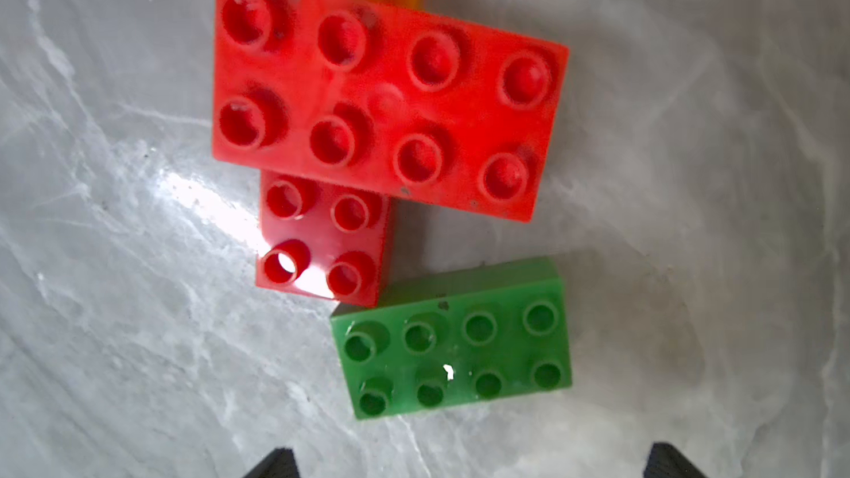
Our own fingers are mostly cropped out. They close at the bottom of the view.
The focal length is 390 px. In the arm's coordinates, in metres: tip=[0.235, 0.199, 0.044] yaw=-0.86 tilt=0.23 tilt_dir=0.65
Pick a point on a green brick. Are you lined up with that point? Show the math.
Green brick: at (461, 336)
Where the gripper would land: (465, 382)
Offset right in the image ≈ -0.002 m
Offset up in the image ≈ 0.024 m
Image right, in the arm's axes = (cos(yaw), sin(yaw)) = (cos(-0.86), sin(-0.86)) = (0.652, -0.758)
Image up, in the arm's axes = (-sin(yaw), cos(yaw)) = (0.758, 0.652)
Move = offset right × image right + offset up × image up = -0.002 × (0.652, -0.758) + 0.024 × (0.758, 0.652) = (0.017, 0.017) m
Goal = tip + move = (0.235, 0.199) + (0.017, 0.017) = (0.252, 0.216) m
Distance to move = √(0.017² + 0.017²) = 0.024 m
Lined up (within 0.02 m)? 0.024 ≥ 0.02, so no
